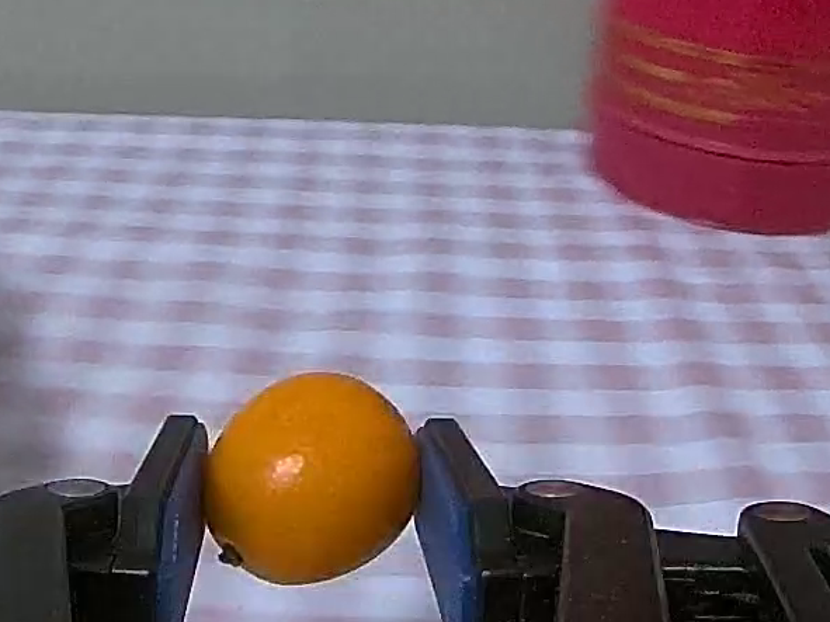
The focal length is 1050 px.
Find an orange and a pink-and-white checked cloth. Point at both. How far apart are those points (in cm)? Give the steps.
Orange: pixel (316, 472), depth ≈ 13.5 cm
Pink-and-white checked cloth: pixel (138, 270), depth ≈ 40.4 cm
Gap in the image plane ≈ 6.8 cm
Depth gap = 40.4 - 13.5 = 26.9 cm
Distance = sqrt(gap in the image plane^2 + depth gap^2) = sqrt(6.8^2 + 26.9^2) = 27.7 cm
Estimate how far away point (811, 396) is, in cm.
32.1
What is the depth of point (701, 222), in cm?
44.2
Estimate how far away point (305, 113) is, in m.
0.597
